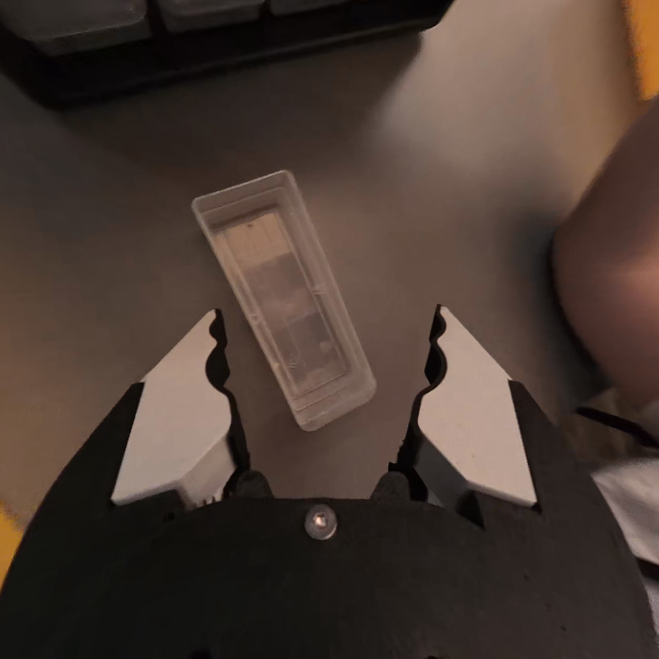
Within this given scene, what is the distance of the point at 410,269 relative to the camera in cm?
22.4

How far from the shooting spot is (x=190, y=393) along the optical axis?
0.082 meters

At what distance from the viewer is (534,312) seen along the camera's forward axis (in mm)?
263

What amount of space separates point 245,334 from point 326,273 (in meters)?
0.071

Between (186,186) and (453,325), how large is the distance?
178 mm

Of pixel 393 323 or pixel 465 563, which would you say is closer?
pixel 465 563

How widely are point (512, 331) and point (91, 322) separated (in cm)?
32.8

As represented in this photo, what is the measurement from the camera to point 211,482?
0.068 metres

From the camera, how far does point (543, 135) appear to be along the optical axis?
24.8cm

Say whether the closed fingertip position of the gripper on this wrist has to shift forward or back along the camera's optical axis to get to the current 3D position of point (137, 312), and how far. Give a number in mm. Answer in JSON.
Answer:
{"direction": "forward", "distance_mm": 22}

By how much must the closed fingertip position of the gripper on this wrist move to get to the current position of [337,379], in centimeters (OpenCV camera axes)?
(0.7, 5.3, 6.2)

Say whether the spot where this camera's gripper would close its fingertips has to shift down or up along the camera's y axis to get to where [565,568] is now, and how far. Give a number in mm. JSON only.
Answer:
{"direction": "down", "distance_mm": 55}

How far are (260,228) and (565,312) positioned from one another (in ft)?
0.967

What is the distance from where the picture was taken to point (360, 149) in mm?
204

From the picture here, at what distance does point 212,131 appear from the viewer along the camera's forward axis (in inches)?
6.95

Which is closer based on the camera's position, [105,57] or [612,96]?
[105,57]

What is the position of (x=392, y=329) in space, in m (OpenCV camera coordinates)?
(0.051, 0.000, 0.224)

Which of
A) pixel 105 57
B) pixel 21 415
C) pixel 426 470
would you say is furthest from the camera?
pixel 21 415

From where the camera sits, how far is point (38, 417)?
6.53 inches

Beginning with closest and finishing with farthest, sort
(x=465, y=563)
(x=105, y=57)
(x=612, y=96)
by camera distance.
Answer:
(x=465, y=563) < (x=105, y=57) < (x=612, y=96)

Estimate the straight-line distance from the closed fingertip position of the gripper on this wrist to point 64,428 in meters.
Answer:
0.180

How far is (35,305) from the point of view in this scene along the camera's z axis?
0.160m

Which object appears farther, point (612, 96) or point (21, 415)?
point (612, 96)

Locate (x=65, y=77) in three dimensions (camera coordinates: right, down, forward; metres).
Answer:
(-0.133, -0.127, 0.139)

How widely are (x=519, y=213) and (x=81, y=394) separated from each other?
363mm

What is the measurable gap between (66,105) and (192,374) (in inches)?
6.80

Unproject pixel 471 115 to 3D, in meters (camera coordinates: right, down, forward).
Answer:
(0.116, -0.175, 0.227)
